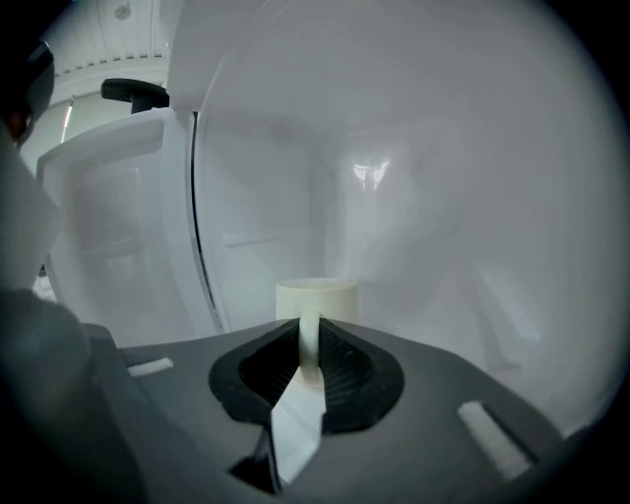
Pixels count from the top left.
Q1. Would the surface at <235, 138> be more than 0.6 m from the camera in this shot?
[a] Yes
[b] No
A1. b

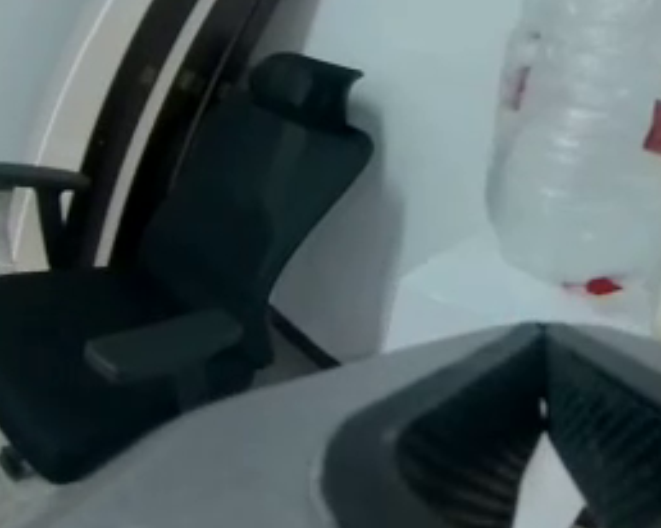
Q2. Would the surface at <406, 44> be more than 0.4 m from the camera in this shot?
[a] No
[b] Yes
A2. b

